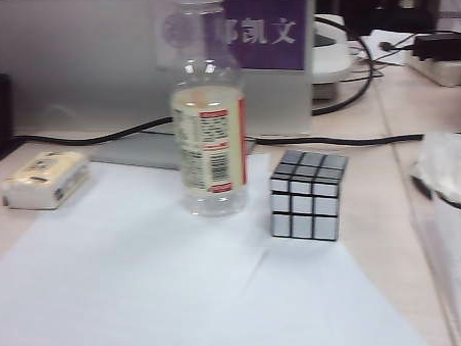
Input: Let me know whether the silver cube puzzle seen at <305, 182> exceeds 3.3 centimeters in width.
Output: Yes
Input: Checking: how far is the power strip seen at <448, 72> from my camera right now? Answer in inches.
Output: ~30.0 inches
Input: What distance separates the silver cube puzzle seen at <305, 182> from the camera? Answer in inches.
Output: ~14.9 inches
